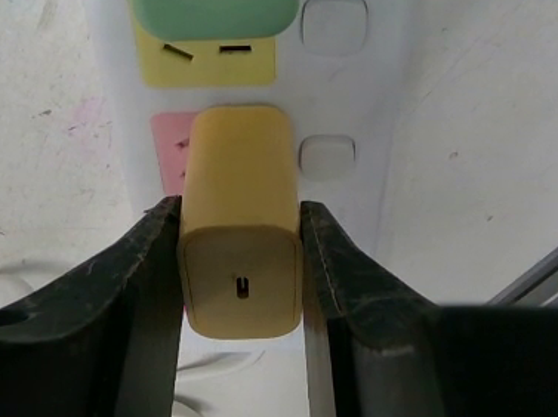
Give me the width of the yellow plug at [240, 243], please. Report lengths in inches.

I'd estimate 1.0 inches.

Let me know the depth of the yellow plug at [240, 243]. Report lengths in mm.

Depth: 128 millimetres.

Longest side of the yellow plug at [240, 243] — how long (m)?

I make the yellow plug at [240, 243] about 0.057 metres.

